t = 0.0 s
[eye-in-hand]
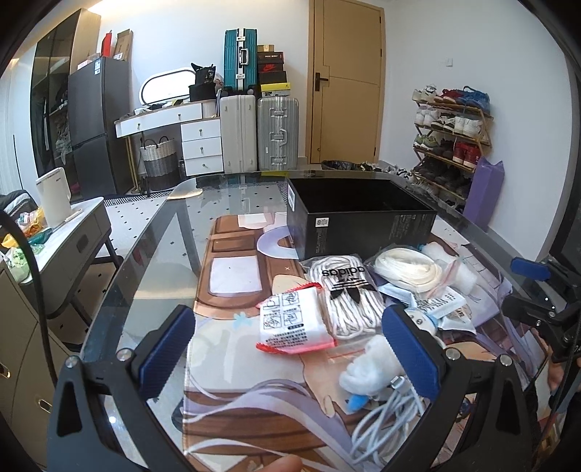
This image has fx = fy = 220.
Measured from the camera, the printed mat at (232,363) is 6 in away.
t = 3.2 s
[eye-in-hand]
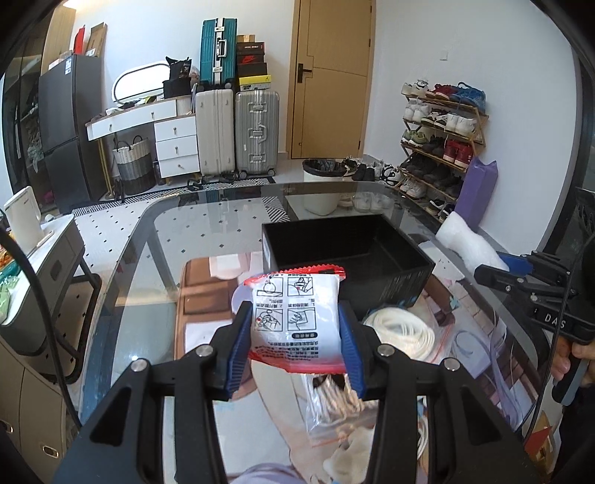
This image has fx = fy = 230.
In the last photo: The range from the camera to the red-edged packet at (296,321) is 4 in.
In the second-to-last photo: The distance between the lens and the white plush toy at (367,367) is 5 in.
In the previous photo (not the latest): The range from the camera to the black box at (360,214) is 9 in.
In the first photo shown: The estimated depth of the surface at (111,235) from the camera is 45 in.
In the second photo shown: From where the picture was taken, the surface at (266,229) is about 11 in away.
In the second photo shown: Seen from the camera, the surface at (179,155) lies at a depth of 61 in.
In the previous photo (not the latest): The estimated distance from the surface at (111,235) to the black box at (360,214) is 61 in.
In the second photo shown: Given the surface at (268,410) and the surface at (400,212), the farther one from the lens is the surface at (400,212).
